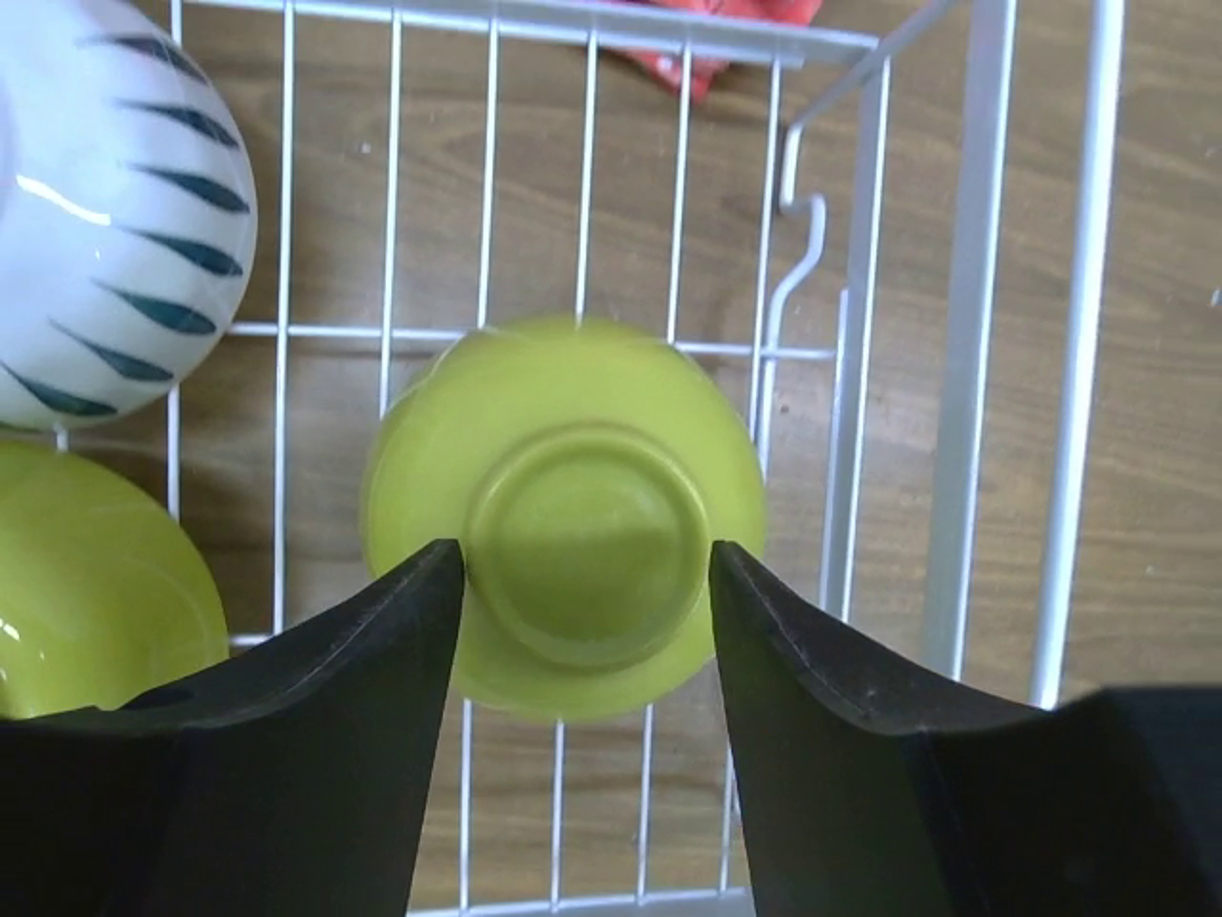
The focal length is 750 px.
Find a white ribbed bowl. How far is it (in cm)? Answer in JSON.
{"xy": [128, 211], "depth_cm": 15.0}
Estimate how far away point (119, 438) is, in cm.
23.2
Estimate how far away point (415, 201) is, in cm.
24.2
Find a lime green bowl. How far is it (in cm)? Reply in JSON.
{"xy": [587, 463], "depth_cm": 15.3}
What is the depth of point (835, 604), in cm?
22.3
